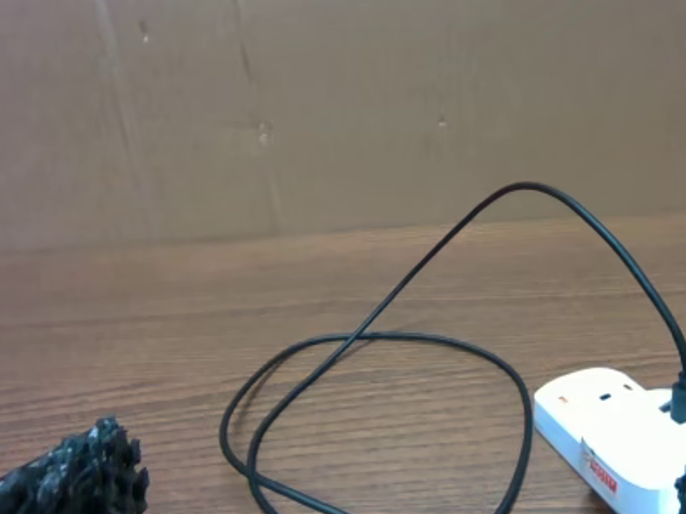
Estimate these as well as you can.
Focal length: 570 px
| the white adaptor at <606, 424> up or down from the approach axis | down |
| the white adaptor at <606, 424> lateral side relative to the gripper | right |
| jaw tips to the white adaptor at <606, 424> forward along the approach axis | 0.138 m |
